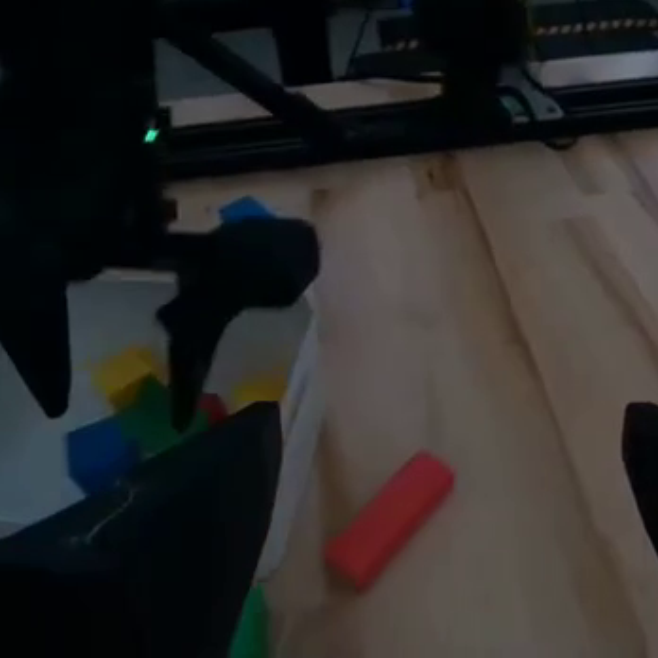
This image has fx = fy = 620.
Input: Putting the red block located at column 365, row 545 into the spot the blue block located at column 101, row 450 currently occupies means moving it which way in the image, left or right? Format: JSON
Output: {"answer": "left"}
Input: If the image were flipped only top to bottom, which side of the red block located at column 365, row 545 would the blue block located at column 101, row 450 be on, left or right? Format: JSON
Output: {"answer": "left"}
